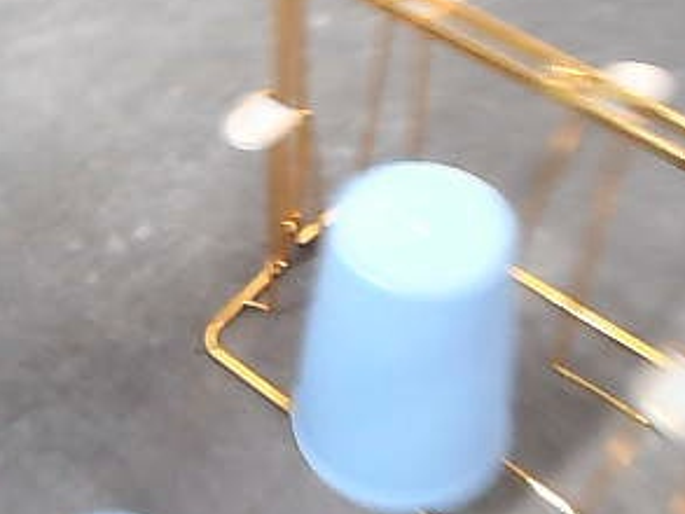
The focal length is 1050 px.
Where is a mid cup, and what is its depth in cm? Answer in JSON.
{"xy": [405, 342], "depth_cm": 32.4}
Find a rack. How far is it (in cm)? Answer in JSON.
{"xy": [580, 106], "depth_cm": 31.8}
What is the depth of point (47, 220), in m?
0.533
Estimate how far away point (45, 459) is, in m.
0.454
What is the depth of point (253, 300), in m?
0.495
